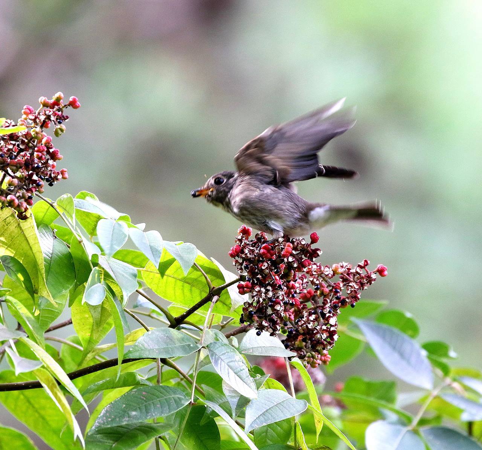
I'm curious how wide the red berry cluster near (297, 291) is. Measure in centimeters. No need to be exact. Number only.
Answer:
8
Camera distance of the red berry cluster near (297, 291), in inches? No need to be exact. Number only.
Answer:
21
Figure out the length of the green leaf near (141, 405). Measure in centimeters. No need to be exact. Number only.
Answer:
6
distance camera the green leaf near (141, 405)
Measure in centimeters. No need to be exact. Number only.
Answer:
46
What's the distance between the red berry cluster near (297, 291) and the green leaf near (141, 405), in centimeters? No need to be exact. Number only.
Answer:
14
